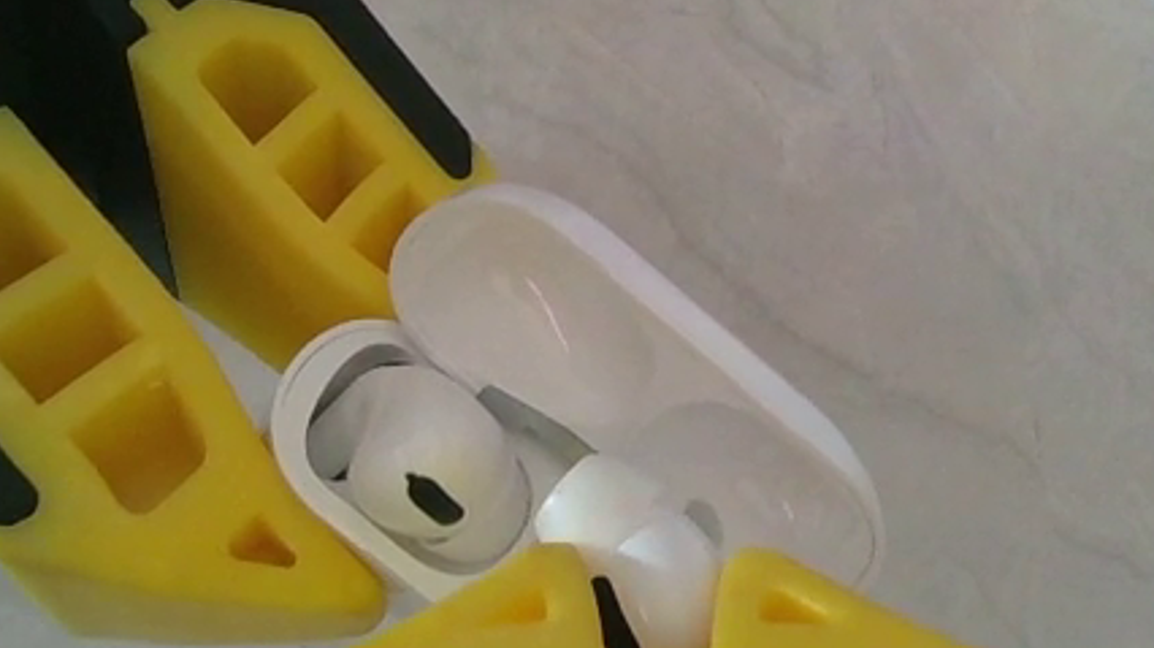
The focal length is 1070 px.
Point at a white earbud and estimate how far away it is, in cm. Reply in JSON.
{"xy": [432, 475], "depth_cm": 9.9}
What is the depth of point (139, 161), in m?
0.124
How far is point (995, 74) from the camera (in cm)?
56.1
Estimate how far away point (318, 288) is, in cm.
11.7
